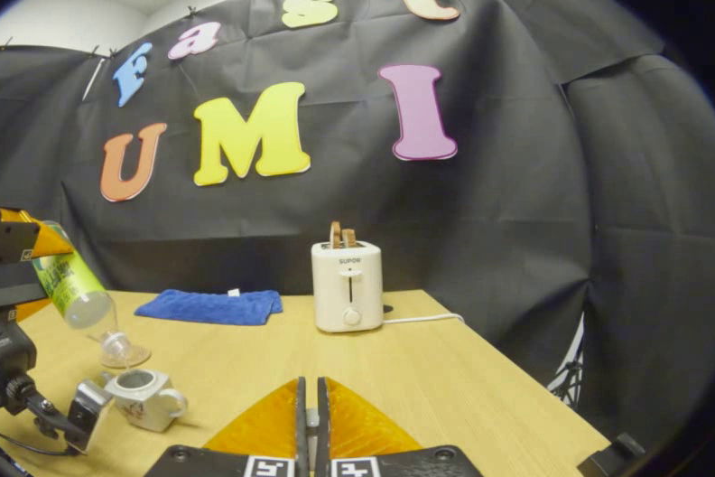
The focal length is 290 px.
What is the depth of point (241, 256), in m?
0.770
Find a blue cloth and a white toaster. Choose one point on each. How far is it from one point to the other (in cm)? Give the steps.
Blue cloth: at (199, 307), depth: about 64.2 cm
White toaster: at (347, 266), depth: about 48.5 cm
Offset in the image plane: about 35.6 cm
Depth offset = 64.2 - 48.5 = 15.7 cm
Distance = sqrt(offset in the image plane^2 + depth offset^2) = sqrt(35.6^2 + 15.7^2) = 38.9 cm
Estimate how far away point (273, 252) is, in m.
0.754
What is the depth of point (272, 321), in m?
0.596
